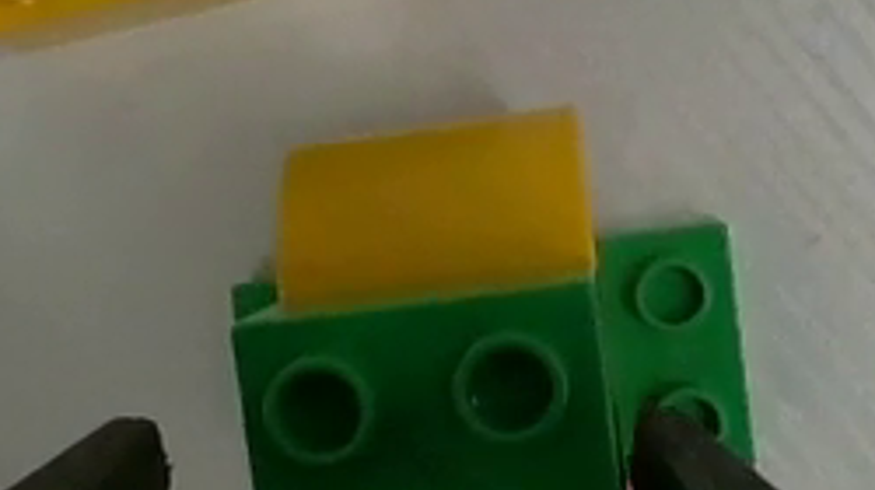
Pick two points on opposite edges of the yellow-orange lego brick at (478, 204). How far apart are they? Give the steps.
Physical size ≈ 3.2 cm
Opposite edges: (281, 229), (587, 191)
Size in the image = √((587 − 281)² + (229 − 191)²) = 308 px
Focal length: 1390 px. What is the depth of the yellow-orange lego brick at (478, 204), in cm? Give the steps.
Distance from the camera = focal length × physical size ÷ size in the image = 1390 × 3.2 ÷ 308 = 14.4 cm
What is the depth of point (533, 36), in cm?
17.7
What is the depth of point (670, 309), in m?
0.170
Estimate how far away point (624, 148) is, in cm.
17.7
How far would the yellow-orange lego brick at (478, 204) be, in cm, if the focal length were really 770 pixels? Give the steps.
Distance from the camera = focal length × physical size ÷ size in the image = 770 × 3.2 ÷ 308 = 8.0 cm
